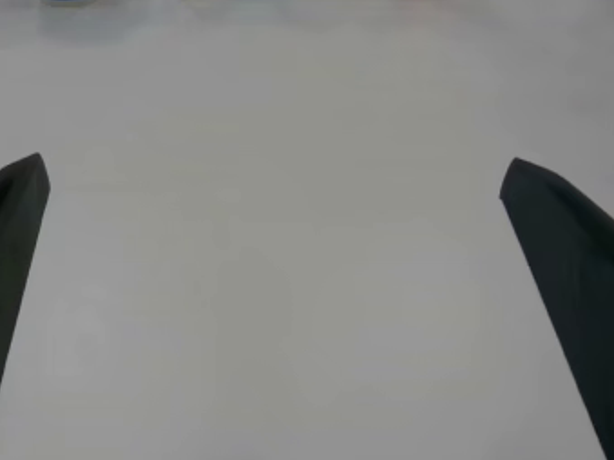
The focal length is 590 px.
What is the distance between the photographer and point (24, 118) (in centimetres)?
35.3

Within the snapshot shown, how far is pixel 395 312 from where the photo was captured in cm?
27.9

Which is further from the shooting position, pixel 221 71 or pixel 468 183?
pixel 221 71

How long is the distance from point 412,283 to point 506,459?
86 mm

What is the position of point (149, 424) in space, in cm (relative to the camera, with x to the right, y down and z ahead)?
(-6.3, 7.7, 22.9)

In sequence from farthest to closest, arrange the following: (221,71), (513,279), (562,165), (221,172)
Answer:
(221,71) → (562,165) → (221,172) → (513,279)

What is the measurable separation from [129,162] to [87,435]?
16.4 centimetres

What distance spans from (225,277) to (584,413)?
0.161 meters

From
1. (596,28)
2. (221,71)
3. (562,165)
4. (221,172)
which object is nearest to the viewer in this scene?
(221,172)

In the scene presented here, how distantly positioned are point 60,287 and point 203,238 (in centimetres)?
7.4

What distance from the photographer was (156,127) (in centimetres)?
35.7

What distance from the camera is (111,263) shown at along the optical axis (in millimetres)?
281

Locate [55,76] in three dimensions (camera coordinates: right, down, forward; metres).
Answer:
(-0.177, -0.108, 0.387)

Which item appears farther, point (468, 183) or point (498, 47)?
point (498, 47)

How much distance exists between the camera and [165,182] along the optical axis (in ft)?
1.066

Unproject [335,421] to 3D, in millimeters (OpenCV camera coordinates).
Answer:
(11, 76, 240)

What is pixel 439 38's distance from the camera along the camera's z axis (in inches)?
18.19

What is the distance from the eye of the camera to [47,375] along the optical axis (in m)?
0.237

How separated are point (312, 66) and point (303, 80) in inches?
0.83

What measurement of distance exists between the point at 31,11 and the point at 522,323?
426 mm

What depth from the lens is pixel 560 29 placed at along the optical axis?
1.596 ft

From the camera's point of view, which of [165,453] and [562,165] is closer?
[165,453]

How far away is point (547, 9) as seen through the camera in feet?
1.671
